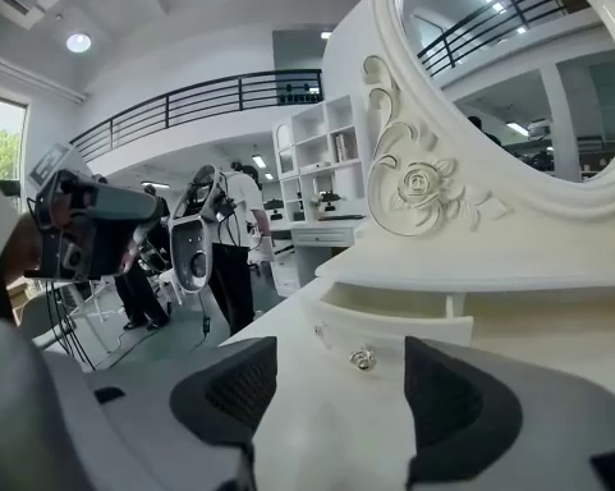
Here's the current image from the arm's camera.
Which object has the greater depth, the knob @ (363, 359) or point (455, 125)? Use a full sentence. Of the pair the knob @ (363, 359) and point (455, 125), the one farther out is point (455, 125).
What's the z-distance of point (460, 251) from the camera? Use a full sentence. Seen from the camera, point (460, 251) lies at a depth of 9.1 in.
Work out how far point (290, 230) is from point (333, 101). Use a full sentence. Point (290, 230) and point (333, 101) sit about 49.9 in from each other.
